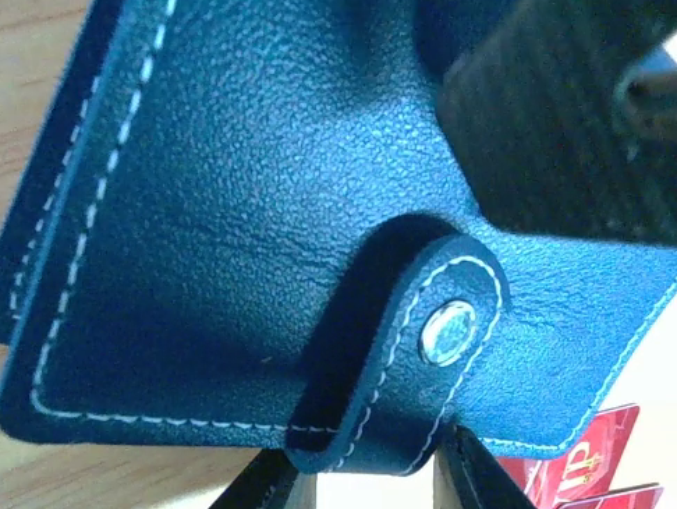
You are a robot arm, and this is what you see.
nearest pick (the spot at column 49, row 506, the spot at column 71, row 144) ... spot at column 71, row 144
lens-to-spot at column 484, row 265 distance (millimetres) ... 70
est. distance the spot at column 230, row 458 to the spot at column 49, row 506 (millimetres) ... 27
distance camera to the spot at column 230, row 458 (millimetres) ... 93
distance camera to the spot at column 152, row 250 (millimetres) ... 56
farthest of the spot at column 165, row 479 and the spot at column 454, row 207 ... spot at column 165, row 479
